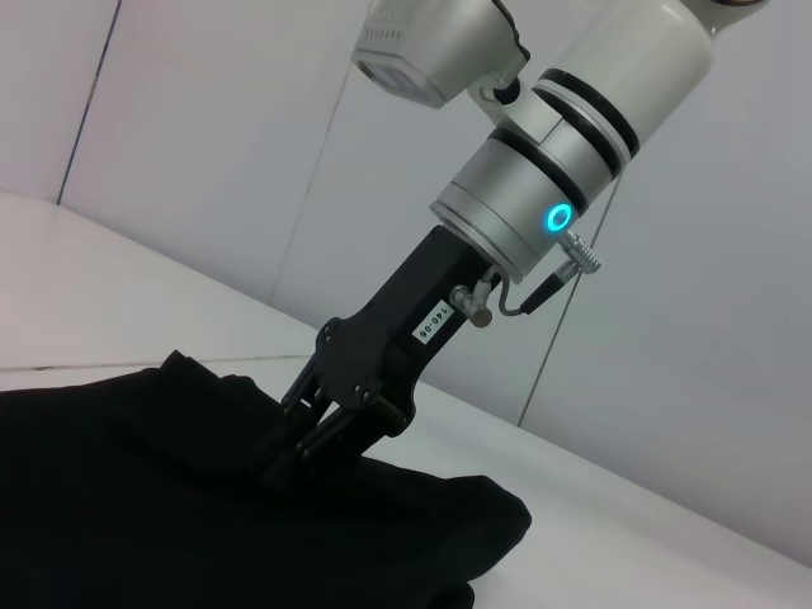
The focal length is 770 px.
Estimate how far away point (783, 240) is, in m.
0.797
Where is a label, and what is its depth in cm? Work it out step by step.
Position in the image: (440, 314)
Opposite edges: (419, 339), (448, 305)
Apparent size = sqrt((448 - 419)^2 + (339 - 305)^2) = 45 px
True size ≈ 2.5 cm
Depth = focal length * true size / apparent size = 770 * 2.5 / 45 = 42.8 cm
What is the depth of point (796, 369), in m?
0.793
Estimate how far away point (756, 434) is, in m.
0.802
